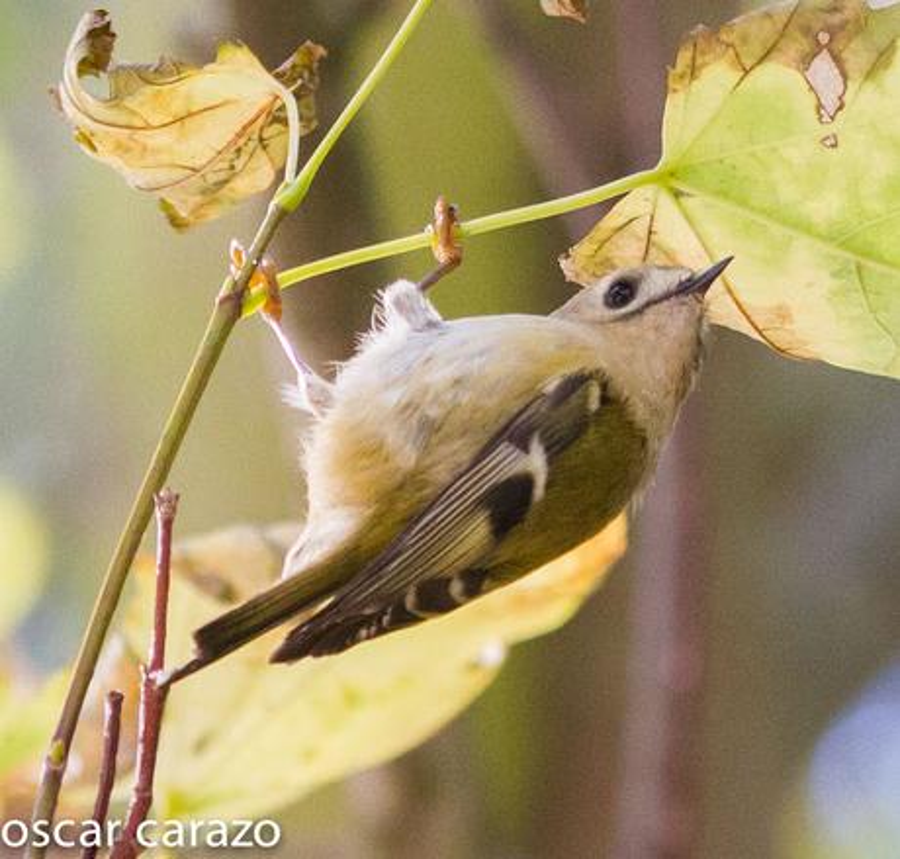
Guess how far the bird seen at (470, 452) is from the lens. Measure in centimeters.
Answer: 31.1cm.
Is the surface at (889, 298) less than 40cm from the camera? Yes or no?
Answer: Yes.
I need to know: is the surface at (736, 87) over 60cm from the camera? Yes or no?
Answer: No.
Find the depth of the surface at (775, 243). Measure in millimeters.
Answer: 267mm.
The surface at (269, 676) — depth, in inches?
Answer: 12.3in.
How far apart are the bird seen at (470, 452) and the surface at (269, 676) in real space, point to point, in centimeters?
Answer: 3.7cm.
